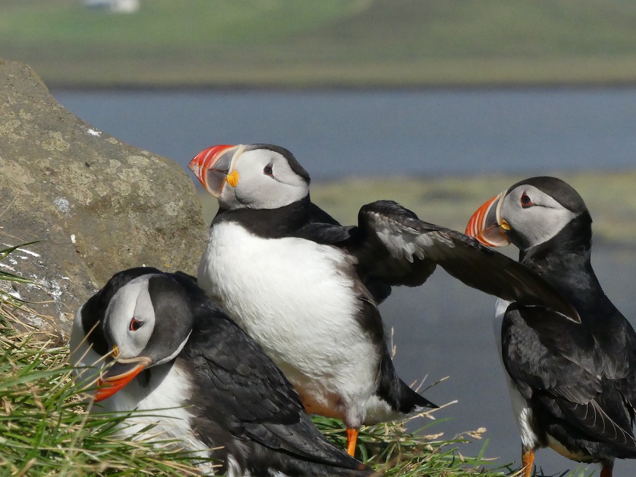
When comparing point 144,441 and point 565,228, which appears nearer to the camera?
point 144,441

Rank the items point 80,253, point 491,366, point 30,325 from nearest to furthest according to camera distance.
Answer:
point 30,325, point 80,253, point 491,366

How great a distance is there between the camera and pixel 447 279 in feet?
65.9

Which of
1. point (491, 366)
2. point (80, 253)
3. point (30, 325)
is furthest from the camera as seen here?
point (491, 366)

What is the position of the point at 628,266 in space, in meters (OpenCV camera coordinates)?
(3.02, 0.27, 19.99)

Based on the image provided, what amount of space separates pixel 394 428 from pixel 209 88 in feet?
199

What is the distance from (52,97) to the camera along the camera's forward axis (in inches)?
445

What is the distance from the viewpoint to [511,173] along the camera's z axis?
3155 centimetres

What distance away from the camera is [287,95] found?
2557 inches

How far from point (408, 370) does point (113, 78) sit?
60286 mm

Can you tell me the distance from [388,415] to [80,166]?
231 cm

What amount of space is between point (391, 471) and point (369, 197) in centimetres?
1826

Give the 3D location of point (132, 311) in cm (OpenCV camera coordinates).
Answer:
(-62, 24, 692)

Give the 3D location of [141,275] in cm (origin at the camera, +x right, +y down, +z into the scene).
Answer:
(-63, 13, 739)

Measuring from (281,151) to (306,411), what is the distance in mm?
1246

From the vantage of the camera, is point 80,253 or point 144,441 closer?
point 144,441

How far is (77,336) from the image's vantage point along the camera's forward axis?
7.51 metres

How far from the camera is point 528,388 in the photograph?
29.1 ft

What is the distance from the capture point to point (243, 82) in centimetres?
7376

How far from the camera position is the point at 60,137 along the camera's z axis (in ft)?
35.8

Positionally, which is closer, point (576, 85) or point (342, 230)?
point (342, 230)

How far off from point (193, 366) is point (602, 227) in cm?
1580

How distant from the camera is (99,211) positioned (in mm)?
10670
